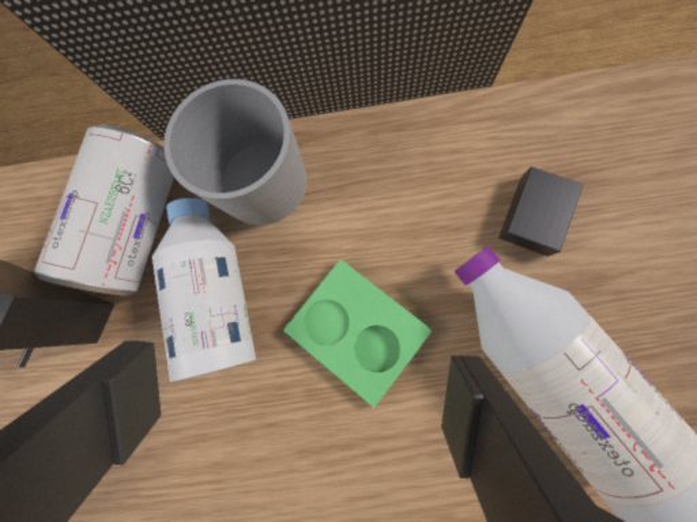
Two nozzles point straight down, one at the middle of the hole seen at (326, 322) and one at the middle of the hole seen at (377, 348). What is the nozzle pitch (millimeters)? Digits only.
44
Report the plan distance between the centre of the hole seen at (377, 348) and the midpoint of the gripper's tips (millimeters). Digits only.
21
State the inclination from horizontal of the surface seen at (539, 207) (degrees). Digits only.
0
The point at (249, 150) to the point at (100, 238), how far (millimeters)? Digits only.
137
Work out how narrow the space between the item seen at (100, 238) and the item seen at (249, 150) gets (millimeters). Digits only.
26
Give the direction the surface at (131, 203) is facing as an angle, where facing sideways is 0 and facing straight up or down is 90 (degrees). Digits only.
33
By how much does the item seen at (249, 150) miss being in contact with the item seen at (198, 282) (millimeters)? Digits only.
4
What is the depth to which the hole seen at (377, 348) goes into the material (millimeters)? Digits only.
11
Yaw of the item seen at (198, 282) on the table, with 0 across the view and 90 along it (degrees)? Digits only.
76
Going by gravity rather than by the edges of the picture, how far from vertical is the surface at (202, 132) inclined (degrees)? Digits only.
3
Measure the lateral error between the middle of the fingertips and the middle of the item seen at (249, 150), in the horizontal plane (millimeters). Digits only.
161
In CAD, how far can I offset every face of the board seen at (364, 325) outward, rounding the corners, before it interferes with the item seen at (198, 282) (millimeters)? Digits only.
24
